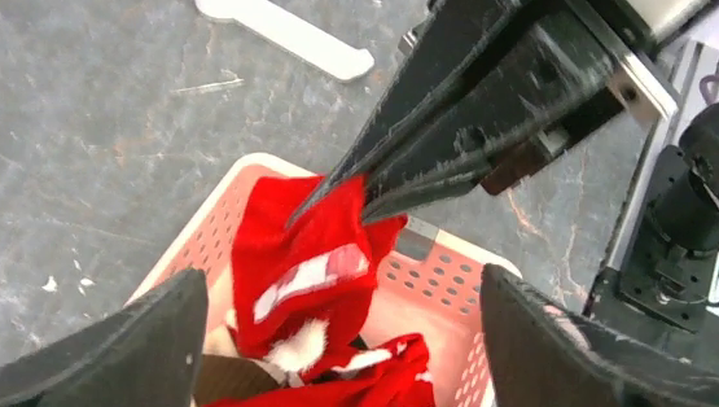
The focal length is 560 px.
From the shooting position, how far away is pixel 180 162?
1.577 feet

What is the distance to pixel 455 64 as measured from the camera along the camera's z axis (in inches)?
6.78

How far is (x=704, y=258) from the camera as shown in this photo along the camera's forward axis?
1.587 feet

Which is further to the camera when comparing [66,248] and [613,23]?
[66,248]

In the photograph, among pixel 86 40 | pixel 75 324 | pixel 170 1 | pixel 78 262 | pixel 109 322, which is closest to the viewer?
pixel 109 322

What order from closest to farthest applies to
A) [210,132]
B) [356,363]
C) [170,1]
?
[356,363] < [210,132] < [170,1]

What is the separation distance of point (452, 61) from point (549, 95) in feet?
0.105

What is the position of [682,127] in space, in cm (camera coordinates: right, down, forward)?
(33.7, -7.9, 59.0)

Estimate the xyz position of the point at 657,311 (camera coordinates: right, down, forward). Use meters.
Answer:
(0.238, 0.087, 0.449)

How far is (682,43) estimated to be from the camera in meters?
0.683

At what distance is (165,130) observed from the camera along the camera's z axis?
498 millimetres

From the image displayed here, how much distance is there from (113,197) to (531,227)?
35.4 cm

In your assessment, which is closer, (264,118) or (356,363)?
(356,363)

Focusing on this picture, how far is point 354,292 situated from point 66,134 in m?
0.400

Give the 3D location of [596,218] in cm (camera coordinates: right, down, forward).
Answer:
(21.4, 1.4, 50.9)

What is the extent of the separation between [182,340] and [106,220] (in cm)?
35.5

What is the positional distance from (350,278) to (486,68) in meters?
0.077

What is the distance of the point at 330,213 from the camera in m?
0.192

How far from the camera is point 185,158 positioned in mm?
484

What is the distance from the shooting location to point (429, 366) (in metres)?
0.403

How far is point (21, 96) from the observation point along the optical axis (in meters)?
0.497

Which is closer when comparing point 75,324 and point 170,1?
point 75,324

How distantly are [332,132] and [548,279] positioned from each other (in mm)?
230
